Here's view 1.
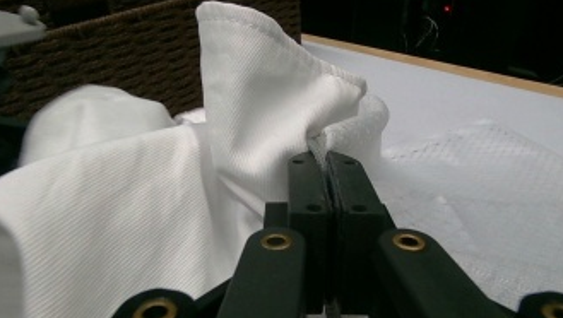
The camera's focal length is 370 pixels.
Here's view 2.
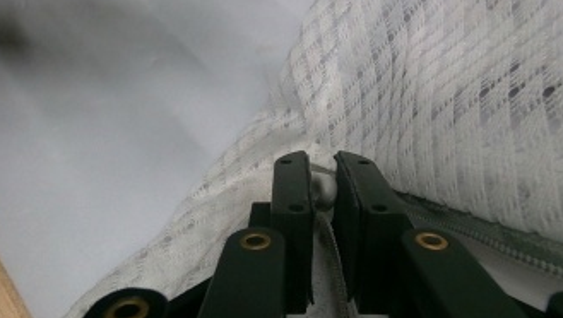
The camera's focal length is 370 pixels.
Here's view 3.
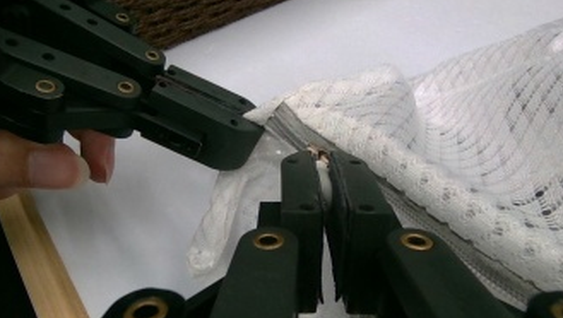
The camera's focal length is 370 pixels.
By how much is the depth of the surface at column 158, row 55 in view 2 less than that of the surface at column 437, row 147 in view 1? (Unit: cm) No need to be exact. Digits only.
16

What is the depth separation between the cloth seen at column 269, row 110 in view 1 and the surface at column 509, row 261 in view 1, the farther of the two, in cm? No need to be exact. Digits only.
9

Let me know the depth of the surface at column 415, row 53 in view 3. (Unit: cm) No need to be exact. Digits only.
29

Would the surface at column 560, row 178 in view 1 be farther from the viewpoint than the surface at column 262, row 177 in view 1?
yes

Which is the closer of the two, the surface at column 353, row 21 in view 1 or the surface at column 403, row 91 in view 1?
surface at column 403, row 91 in view 1

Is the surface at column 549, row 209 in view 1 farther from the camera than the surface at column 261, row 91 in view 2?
yes

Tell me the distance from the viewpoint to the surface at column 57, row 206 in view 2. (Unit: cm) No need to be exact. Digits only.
13

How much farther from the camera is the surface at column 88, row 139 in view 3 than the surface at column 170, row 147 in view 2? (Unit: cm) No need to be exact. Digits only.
3

